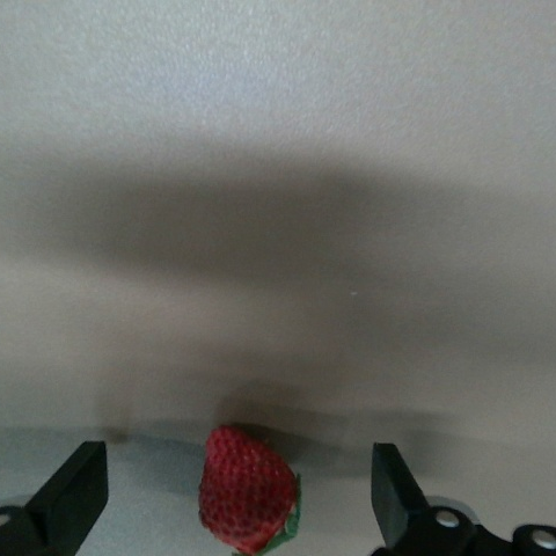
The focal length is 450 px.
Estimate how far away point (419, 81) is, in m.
0.12
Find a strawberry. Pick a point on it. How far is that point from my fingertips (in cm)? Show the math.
Where the fingertips would meet: pixel (240, 452), depth ≈ 16.4 cm
Strawberry: pixel (248, 492), depth ≈ 13.2 cm
Forward = object depth − fingertip depth = 13.2 − 16.4 = -3.2 cm
Right of the fingertips ≈ 0.4 cm
Down from the fingertips ≈ 0.0 cm
Straight-line distance = √(forward² + right² + down²) = √((-3.2)² + 0.4² + 0.0²) = 3.2 cm
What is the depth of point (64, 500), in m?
0.12
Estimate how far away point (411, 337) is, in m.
0.14
